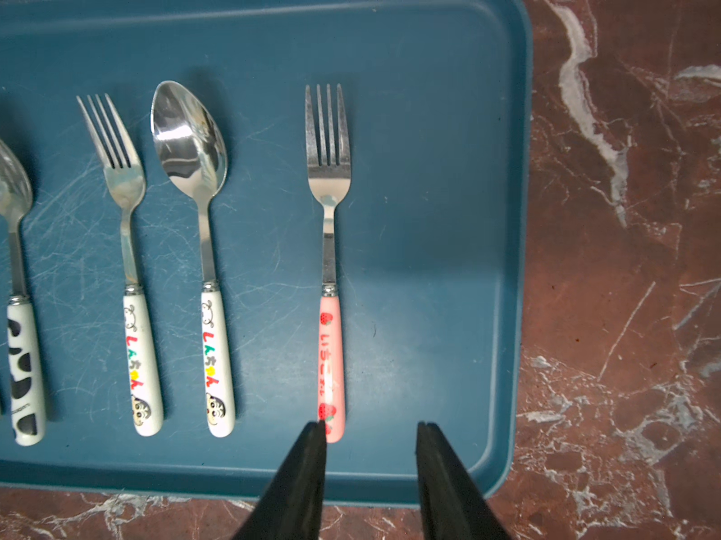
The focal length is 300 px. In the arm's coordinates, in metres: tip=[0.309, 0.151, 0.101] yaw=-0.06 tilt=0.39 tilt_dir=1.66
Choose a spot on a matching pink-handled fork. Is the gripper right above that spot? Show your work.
Matching pink-handled fork: pixel (330, 326)
Spot straight below the gripper: (379, 347)
Offset right in the image ≈ -0.026 m
Offset up in the image ≈ 0.014 m
Image right, in the arm's axes = (cos(yaw), sin(yaw)) = (cos(-0.06), sin(-0.06)) = (0.998, -0.060)
Image up, in the arm's axes = (-sin(yaw), cos(yaw)) = (0.060, 0.998)
Move = offset right × image right + offset up × image up = -0.026 × (0.998, -0.060) + 0.014 × (0.060, 0.998) = (-0.025, 0.016) m
Target = tip + move = (0.309, 0.151) + (-0.025, 0.016) = (0.284, 0.167) m
Distance to move = √((-0.025)² + 0.016²) = 0.030 m
Lined up (within 0.02 m)? 0.030 ≥ 0.02, so no
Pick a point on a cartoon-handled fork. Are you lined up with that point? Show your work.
Cartoon-handled fork: pixel (133, 261)
Spot straight below the gripper: (379, 347)
Offset right in the image ≈ -0.143 m
Offset up in the image ≈ 0.046 m
Image right, in the arm's axes = (cos(yaw), sin(yaw)) = (cos(-0.06), sin(-0.06)) = (0.998, -0.060)
Image up, in the arm's axes = (-sin(yaw), cos(yaw)) = (0.060, 0.998)
Move = offset right × image right + offset up × image up = -0.143 × (0.998, -0.060) + 0.046 × (0.060, 0.998) = (-0.140, 0.054) m
Target = tip + move = (0.309, 0.151) + (-0.140, 0.054) = (0.169, 0.205) m
Distance to move = √((-0.140)² + 0.054²) = 0.150 m
Lined up (within 0.02 m)? 0.150 ≥ 0.02, so no
